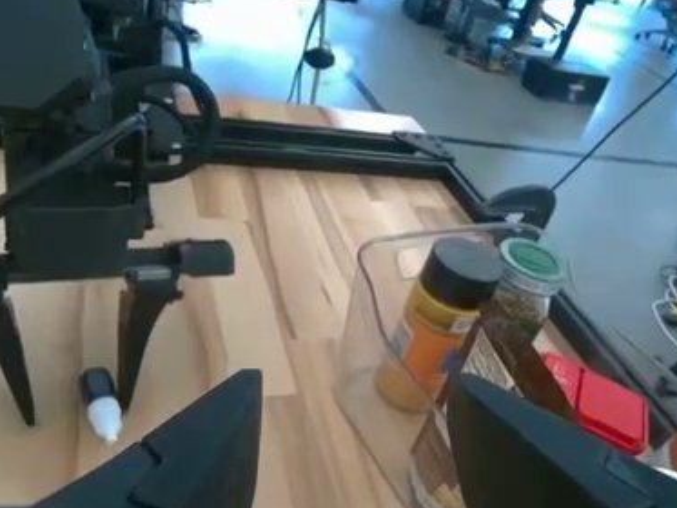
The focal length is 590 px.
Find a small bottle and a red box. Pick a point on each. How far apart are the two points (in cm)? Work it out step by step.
Small bottle: at (458, 276), depth ≈ 33.4 cm
Red box: at (612, 407), depth ≈ 31.8 cm
Offset in the image plane ≈ 10.8 cm
Depth offset = 33.4 − 31.8 = 1.6 cm
Distance = √(offset in the image plane² + depth offset²) = √(10.8² + 1.6²) = 10.9 cm
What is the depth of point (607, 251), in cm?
255.9
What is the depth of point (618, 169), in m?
3.401
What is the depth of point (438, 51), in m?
4.555
